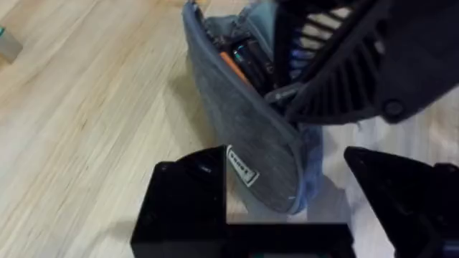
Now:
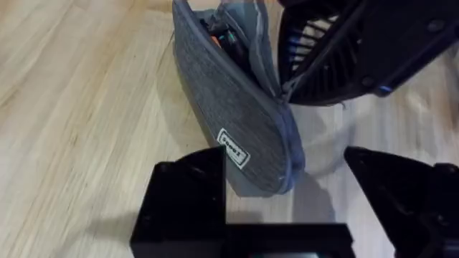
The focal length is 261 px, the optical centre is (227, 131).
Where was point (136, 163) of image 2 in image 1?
[138, 152]
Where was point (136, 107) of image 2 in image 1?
[146, 99]
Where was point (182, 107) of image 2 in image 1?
[191, 104]
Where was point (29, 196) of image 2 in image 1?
[33, 171]
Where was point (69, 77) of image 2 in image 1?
[88, 64]
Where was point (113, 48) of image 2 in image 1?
[134, 40]
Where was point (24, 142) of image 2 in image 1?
[38, 120]
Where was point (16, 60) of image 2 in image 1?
[45, 43]
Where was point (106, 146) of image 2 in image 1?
[112, 133]
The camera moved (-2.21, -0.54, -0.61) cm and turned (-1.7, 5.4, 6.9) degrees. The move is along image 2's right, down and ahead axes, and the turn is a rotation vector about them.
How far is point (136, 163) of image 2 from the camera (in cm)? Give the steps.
In image 1: (138, 152)
Lens distortion: small
With the camera's turn undone = (138, 152) rotated by (1.7, -5.4, -6.9) degrees = (113, 157)
Shift in x = 113 - 136 = -23 px
Pixels from centre = 113 - 227 = -114 px
Depth = (focal length * move right - pixels from centre * move ahead) / shift = (261 * (-2.21) - (-114) * (-0.61)) / (-23) = (-576.81 - 69.54) / (-23) = -646.35 / (-23) = 28.1 cm
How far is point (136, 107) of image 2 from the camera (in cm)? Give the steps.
In image 1: (146, 99)
Lens distortion: small
With the camera's turn undone = (146, 99) rotated by (1.7, -5.4, -6.9) degrees = (114, 102)
Shift in x = 114 - 136 = -22 px
Pixels from centre = 114 - 227 = -113 px
Depth = (focal length * move right - pixels from centre * move ahead) / shift = (261 * (-2.21) - (-113) * (-0.61)) / (-22) = (-576.81 - 68.93) / (-22) = -645.74 / (-22) = 29.4 cm
